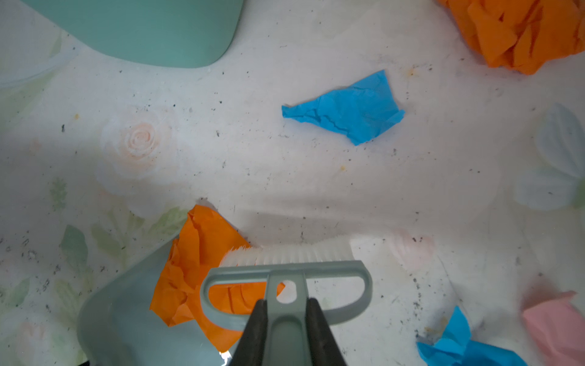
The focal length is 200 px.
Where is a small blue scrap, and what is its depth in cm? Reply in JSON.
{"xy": [358, 111], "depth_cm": 18.1}
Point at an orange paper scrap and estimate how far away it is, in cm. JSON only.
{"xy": [522, 33], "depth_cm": 15.7}
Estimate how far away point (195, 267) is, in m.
0.174
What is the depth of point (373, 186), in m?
0.182
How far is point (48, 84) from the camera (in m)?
0.240
